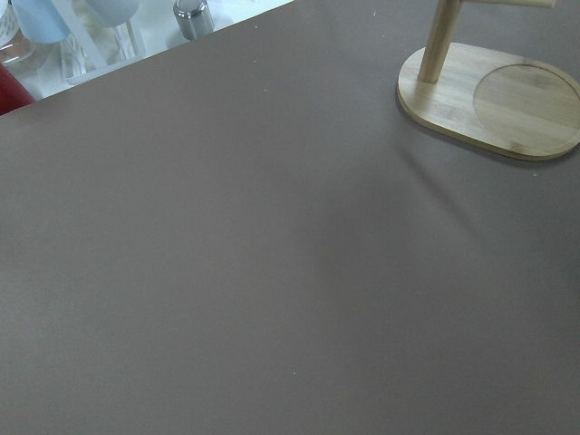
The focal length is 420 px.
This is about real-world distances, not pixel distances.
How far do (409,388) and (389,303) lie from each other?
79 mm

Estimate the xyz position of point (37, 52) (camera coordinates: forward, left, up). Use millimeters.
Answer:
(697, 420, 279)

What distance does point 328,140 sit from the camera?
1.623 ft

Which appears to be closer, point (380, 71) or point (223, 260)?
point (223, 260)

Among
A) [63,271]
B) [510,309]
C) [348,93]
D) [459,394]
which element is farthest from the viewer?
[348,93]

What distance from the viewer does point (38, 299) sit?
44.4 centimetres

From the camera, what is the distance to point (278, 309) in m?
0.42

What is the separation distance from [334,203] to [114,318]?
259 mm

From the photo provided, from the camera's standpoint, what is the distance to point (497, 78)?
501mm

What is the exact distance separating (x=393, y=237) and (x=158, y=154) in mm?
291

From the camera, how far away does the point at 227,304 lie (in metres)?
0.43

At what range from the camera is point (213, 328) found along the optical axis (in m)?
0.42

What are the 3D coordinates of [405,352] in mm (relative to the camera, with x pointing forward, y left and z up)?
(395, -108, -125)

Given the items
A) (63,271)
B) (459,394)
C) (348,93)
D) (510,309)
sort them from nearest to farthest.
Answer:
(459,394), (510,309), (63,271), (348,93)

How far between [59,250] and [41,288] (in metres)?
0.04

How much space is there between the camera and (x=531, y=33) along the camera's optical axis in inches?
21.01

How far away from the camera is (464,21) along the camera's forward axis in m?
0.55

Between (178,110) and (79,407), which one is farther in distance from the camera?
(178,110)

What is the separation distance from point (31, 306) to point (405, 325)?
1.263 ft

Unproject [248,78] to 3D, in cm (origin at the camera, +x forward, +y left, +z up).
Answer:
(54.2, 5.4, 18.2)

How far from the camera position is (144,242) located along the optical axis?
1.514 ft

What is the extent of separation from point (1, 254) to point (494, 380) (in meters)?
0.53

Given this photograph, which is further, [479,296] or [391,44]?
[391,44]
